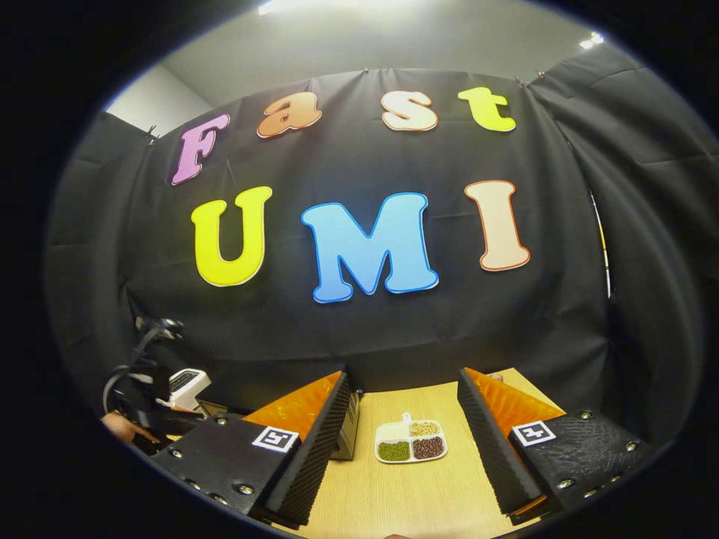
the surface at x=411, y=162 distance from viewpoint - 56.1 centimetres
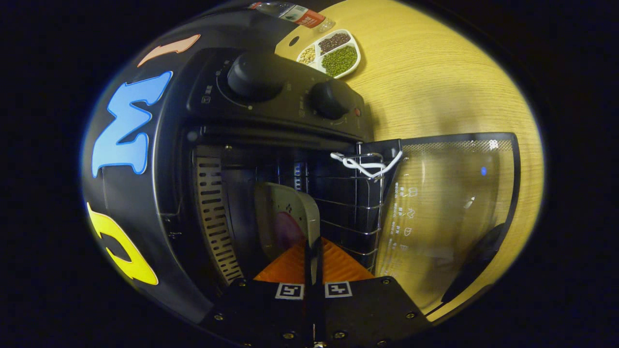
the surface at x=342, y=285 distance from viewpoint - 6.0 centimetres
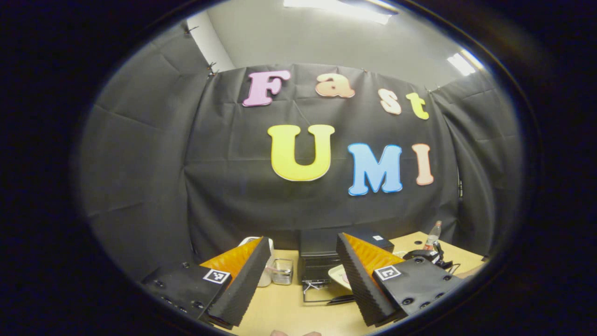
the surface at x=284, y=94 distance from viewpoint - 78.5 centimetres
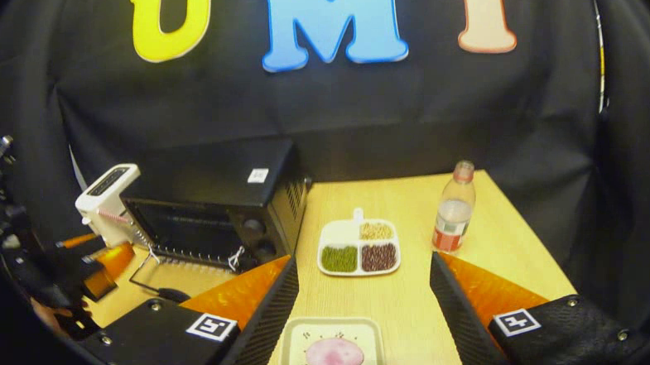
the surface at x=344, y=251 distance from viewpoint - 50.3 centimetres
